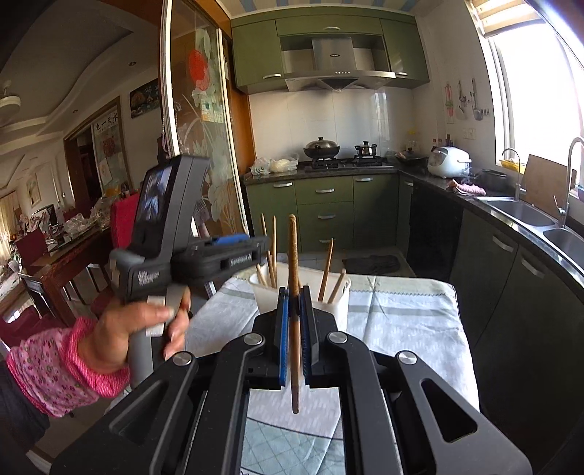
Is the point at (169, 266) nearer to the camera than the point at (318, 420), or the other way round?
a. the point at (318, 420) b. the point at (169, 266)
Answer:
b
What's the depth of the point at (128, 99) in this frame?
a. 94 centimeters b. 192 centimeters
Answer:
b
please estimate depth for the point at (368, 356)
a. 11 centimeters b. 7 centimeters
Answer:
b
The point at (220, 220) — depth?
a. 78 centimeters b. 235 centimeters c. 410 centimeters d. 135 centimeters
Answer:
d
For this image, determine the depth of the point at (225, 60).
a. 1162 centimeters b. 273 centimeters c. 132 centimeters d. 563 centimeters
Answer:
c
